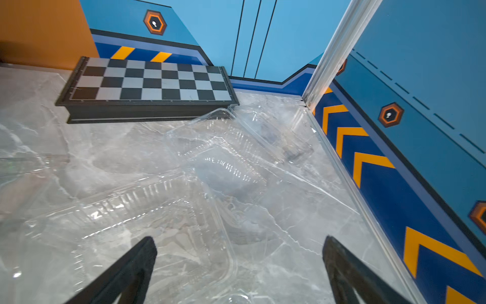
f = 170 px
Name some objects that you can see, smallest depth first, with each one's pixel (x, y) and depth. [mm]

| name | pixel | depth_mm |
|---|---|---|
| clear plastic container | [62, 251] | 197 |
| clear plastic container | [227, 173] | 309 |
| folding chessboard box | [98, 90] | 317 |
| clear plastic container | [220, 127] | 378 |
| clear plastic container | [280, 139] | 393 |

